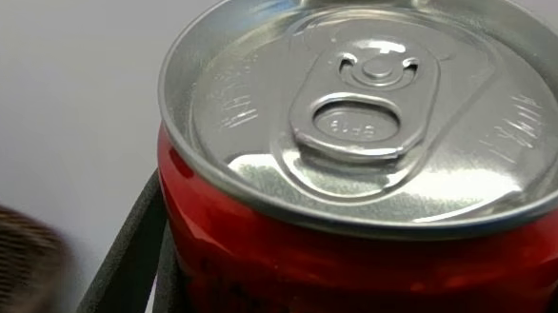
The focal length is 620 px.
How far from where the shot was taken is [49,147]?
37.1 centimetres

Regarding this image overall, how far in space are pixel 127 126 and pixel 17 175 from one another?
0.119 m

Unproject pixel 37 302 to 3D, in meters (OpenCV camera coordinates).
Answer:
(-0.141, 0.085, 0.359)

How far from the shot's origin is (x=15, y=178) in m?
0.405

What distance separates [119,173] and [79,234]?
7.7cm

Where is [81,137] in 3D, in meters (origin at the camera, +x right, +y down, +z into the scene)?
(-0.111, -0.010, 0.353)

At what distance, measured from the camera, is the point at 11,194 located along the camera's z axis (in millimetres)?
416

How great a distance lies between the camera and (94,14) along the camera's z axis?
12.04 inches

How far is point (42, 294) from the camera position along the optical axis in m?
0.363

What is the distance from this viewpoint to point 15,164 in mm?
397

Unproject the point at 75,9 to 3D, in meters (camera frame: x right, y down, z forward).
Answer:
(-0.100, -0.072, 0.309)

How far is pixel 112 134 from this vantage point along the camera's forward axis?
1.110 ft

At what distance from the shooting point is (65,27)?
0.318 m

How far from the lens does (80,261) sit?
42.0cm
